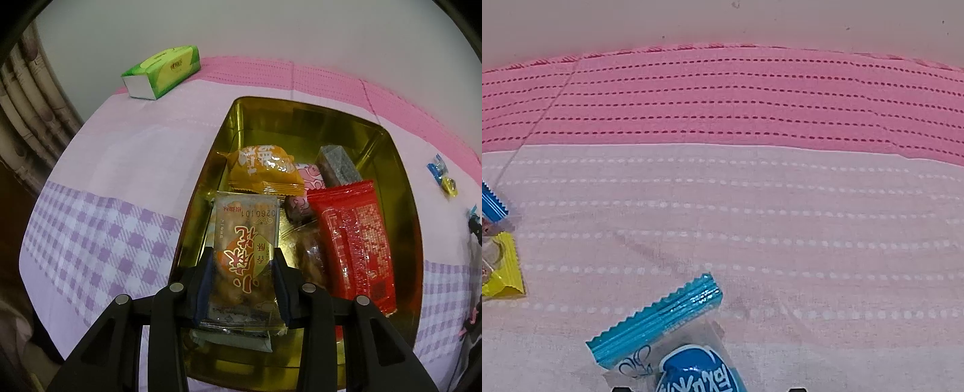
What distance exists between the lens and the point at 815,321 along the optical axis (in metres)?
0.15

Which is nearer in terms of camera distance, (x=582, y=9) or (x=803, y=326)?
(x=803, y=326)

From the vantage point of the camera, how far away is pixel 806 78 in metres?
0.33

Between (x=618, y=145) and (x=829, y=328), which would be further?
(x=618, y=145)

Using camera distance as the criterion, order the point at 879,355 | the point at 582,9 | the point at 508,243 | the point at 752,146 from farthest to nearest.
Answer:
the point at 582,9
the point at 752,146
the point at 508,243
the point at 879,355

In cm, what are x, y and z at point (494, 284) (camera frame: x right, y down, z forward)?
(-9.9, 3.4, 15.8)

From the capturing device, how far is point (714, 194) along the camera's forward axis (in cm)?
21.6

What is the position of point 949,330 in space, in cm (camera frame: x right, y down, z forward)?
(9.7, 5.2, 15.1)

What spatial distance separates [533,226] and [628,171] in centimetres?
6.3

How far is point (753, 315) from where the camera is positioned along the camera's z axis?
156mm

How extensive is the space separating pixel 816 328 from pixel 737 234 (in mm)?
60

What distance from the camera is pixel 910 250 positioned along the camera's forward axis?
0.619 ft

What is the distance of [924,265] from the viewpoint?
0.594 feet

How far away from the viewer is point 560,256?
181 mm

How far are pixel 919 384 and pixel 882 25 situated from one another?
1.145 feet

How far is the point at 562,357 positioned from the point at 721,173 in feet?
0.43

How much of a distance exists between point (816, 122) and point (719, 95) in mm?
74

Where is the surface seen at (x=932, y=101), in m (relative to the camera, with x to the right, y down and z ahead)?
(0.178, -0.090, 0.324)

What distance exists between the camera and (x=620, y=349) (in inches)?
4.79

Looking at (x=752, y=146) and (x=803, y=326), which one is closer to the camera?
(x=803, y=326)

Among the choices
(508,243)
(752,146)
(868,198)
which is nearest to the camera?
(508,243)

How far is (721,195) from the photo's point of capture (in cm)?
21.6
